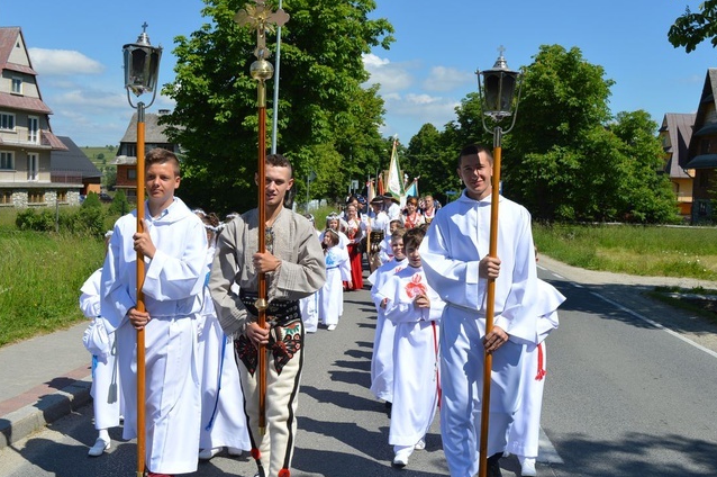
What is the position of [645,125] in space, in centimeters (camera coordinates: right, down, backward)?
(1803, -709, -5303)

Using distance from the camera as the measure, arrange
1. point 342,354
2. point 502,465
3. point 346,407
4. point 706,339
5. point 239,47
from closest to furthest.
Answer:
point 502,465
point 346,407
point 342,354
point 706,339
point 239,47

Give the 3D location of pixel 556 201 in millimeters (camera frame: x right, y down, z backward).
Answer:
(12016, -2215, -51124)

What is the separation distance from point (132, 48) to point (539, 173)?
147ft

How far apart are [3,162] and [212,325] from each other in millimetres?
52602

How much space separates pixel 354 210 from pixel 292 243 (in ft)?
46.4

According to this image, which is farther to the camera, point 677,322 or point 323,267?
point 677,322

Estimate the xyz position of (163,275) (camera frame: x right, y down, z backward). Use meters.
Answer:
(-1.08, 0.20, -4.64)

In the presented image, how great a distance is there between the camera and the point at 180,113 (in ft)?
99.3

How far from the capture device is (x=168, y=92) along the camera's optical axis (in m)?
30.3

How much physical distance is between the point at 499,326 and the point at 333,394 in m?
3.56

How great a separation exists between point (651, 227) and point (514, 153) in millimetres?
10739

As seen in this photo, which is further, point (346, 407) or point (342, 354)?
point (342, 354)

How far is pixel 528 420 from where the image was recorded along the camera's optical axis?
562 cm

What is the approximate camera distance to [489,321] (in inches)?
188

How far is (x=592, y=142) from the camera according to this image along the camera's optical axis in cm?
4815

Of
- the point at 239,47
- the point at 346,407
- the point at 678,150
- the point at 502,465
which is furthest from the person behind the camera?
the point at 678,150

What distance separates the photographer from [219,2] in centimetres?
2858

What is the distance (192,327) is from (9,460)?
76.4 inches

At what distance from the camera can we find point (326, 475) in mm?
5590

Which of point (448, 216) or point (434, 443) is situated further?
point (434, 443)

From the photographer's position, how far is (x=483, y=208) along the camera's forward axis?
502 cm

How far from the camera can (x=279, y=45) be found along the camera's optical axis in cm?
2278
